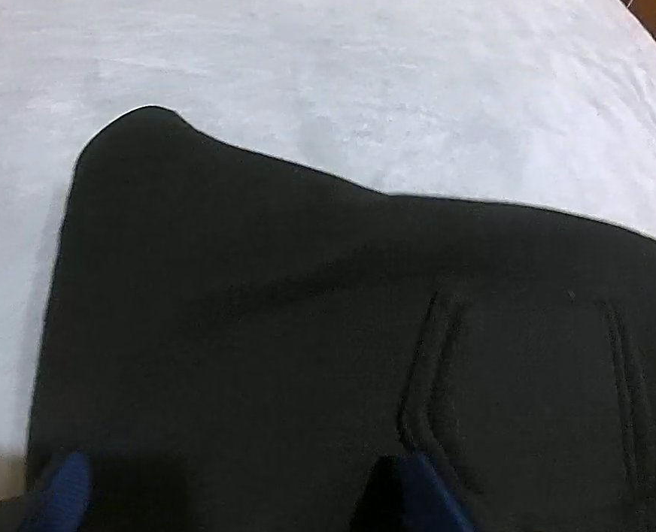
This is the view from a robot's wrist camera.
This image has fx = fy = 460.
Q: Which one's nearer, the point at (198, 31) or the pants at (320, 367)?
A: pants at (320, 367)
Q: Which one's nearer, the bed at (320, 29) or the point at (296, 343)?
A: point at (296, 343)
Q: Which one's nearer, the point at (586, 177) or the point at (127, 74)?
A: point at (127, 74)
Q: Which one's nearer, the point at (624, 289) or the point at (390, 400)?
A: point at (390, 400)
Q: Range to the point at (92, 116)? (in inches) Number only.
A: 7.6
